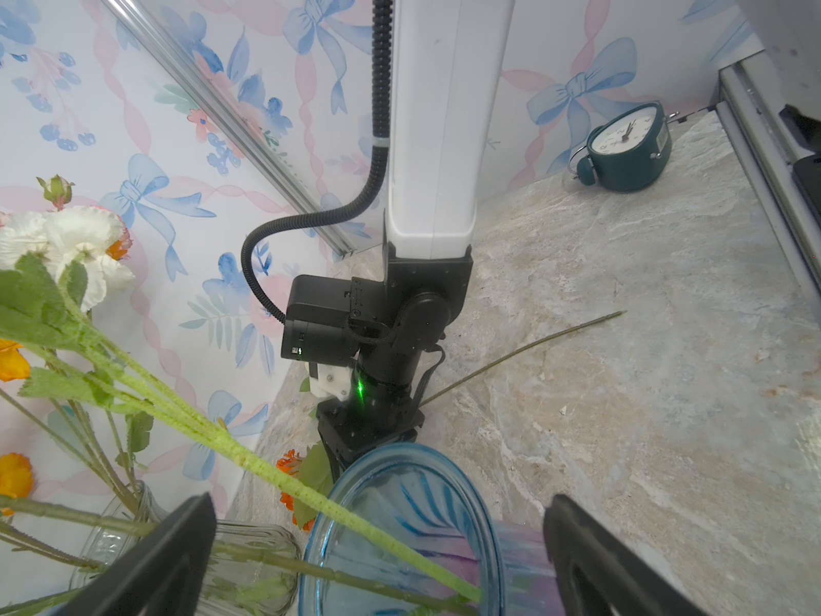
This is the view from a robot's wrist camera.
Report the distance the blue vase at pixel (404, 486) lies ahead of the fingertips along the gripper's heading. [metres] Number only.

0.059

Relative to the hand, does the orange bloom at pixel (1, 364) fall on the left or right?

left

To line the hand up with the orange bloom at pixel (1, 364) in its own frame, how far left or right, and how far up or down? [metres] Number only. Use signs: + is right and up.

-0.282, -0.059

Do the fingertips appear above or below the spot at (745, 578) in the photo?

above

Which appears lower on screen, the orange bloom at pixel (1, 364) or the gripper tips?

the gripper tips

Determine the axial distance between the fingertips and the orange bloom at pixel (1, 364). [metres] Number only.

0.152

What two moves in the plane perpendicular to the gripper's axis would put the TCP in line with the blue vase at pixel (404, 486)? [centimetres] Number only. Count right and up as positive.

1.3, -6.7

